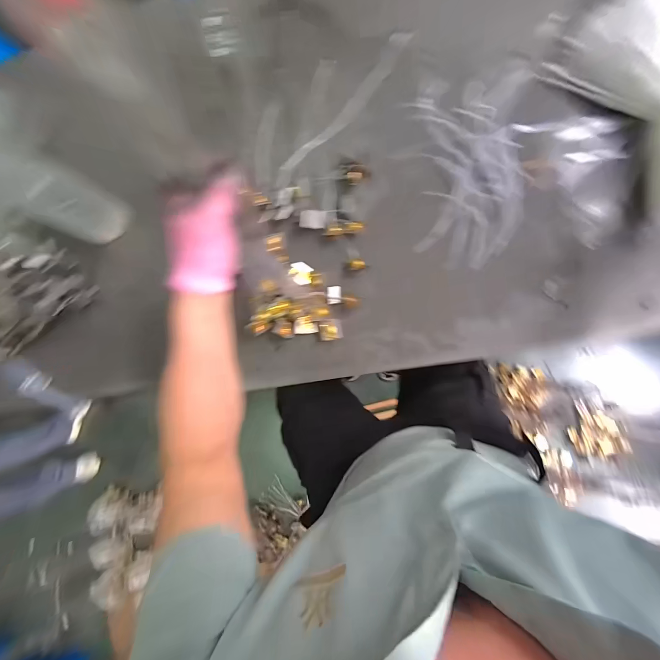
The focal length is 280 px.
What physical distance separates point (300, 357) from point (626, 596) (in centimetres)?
44.5

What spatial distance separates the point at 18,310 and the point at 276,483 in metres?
1.069

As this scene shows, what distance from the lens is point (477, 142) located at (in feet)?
1.684

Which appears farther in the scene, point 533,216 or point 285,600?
point 533,216

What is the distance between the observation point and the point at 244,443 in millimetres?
1236

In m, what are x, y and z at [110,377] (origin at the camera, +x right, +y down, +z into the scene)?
(-0.446, 0.097, 0.577)

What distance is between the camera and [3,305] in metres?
0.532

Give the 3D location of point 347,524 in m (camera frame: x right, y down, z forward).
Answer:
(0.016, 0.177, 0.258)

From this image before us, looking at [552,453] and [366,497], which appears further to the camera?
[552,453]

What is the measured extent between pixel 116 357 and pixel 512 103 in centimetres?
92.9

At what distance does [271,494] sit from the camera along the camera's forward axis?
4.042ft

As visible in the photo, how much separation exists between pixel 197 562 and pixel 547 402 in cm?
128.0

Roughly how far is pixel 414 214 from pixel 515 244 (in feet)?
0.591

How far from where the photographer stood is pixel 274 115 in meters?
0.549

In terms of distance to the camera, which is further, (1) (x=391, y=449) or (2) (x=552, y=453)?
(2) (x=552, y=453)

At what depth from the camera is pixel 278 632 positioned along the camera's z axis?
0.186 m

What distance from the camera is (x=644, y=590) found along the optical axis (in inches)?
6.49

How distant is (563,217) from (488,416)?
361 mm

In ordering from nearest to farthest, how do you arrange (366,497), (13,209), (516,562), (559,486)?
1. (516,562)
2. (366,497)
3. (13,209)
4. (559,486)

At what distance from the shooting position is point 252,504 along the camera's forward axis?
122.1 cm

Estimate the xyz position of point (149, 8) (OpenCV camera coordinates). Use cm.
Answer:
(-47.7, -85.1, 75.1)

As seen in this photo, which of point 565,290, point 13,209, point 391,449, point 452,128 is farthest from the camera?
point 13,209

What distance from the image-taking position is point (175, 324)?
28.0 cm
